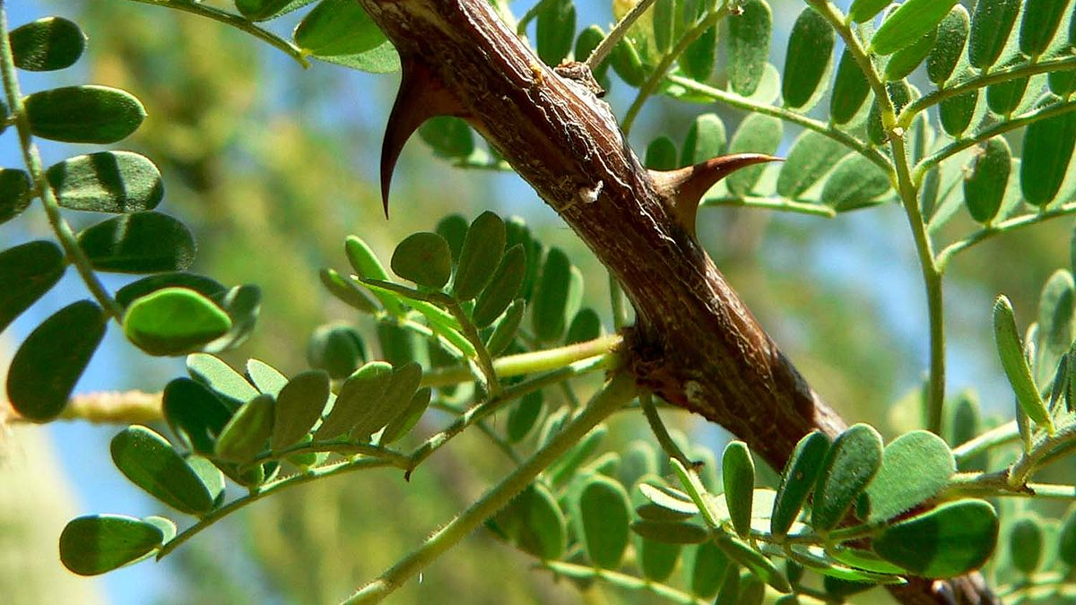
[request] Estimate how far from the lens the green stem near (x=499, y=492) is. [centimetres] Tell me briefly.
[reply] From the lens, the green stem near (x=499, y=492) is about 8.1 centimetres away.
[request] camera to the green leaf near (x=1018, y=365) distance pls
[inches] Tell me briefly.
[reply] Along the camera's viewing axis, the green leaf near (x=1018, y=365) is 2.8 inches out.
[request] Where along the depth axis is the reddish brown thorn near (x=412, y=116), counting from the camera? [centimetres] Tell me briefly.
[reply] In camera coordinates, the reddish brown thorn near (x=412, y=116) has a depth of 7.6 centimetres.
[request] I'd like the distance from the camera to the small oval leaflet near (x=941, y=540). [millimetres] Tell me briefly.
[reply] In camera coordinates, the small oval leaflet near (x=941, y=540) has a depth of 69 millimetres.
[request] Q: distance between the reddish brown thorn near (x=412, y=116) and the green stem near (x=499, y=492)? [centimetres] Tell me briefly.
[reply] The reddish brown thorn near (x=412, y=116) and the green stem near (x=499, y=492) are 2.0 centimetres apart.
